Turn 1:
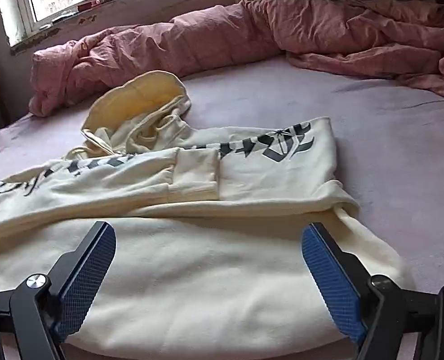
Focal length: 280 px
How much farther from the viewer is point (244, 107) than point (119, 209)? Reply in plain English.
With point (119, 209) set to zero depth, point (244, 107) sits at 0.249 meters.
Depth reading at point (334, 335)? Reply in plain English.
The depth at point (334, 335) is 0.167 meters.
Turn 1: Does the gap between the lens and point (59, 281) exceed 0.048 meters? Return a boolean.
true
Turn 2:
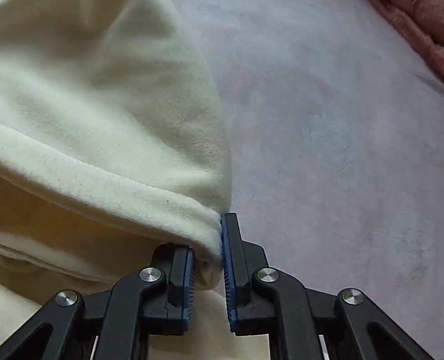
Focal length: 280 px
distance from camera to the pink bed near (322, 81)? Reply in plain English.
Judging by eye, the pink bed near (322, 81) is 0.267 meters from the camera.
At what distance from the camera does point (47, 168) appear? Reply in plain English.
Looking through the camera, point (47, 168) is about 0.086 meters away.
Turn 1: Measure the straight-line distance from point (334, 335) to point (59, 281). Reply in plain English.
Going straight from point (334, 335) to point (59, 281) covers 0.181 meters.
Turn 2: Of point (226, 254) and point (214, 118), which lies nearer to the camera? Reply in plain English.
Between point (214, 118) and point (226, 254), the nearer to the camera turns out to be point (226, 254).
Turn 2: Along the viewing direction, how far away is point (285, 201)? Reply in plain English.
The z-distance from the camera to point (285, 201) is 0.189 meters.
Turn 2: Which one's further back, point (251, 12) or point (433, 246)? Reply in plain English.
As for point (251, 12) and point (433, 246), the farther away is point (251, 12).
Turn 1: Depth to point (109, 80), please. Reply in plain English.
The distance between the camera and point (109, 80) comes out to 0.823 meters.
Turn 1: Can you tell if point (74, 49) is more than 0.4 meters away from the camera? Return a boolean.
true
